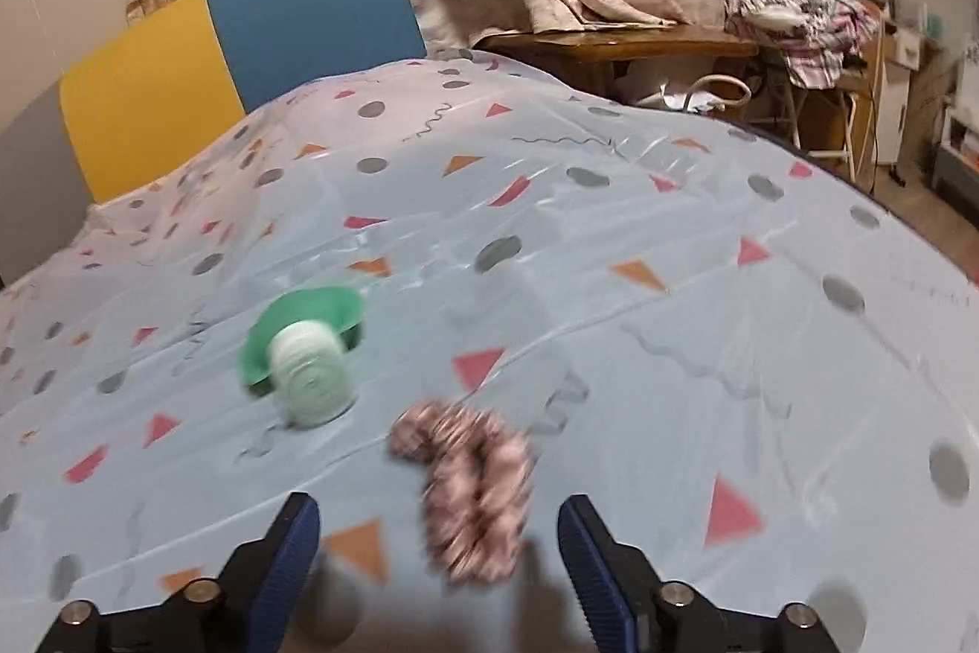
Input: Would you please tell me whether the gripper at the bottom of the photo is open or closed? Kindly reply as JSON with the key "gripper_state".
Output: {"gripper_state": "open"}
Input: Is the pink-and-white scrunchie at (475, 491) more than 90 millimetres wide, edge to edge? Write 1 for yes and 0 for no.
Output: 0
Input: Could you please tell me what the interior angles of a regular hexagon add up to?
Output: The interior angles of a regular hexagon add up to 720 degrees.
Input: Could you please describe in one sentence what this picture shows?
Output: A gripper is reaching over a surface covered with a confetti-patterned plastic sheet, on which lie a shiny pinkish scrunchie and a green object with a pale, round-ended part, with a cluttered room behind.
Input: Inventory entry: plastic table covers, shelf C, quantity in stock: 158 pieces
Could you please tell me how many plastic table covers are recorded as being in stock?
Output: The entry records 158 pieces in stock.
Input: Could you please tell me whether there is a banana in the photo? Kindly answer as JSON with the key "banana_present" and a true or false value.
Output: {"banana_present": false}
